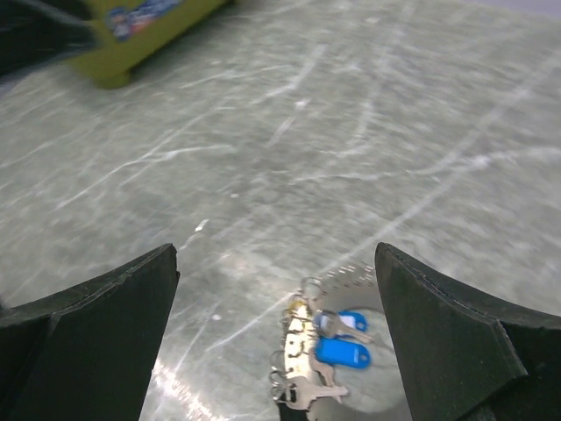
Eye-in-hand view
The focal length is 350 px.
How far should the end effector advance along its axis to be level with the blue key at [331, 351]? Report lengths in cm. Close to 1.7 centimeters.
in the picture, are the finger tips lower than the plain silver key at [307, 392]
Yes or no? No.
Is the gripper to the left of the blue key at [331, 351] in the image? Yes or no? Yes.
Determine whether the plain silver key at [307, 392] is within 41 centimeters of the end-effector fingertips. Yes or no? Yes.
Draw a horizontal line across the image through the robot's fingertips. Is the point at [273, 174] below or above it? The point at [273, 174] appears above the robot's fingertips in the image.
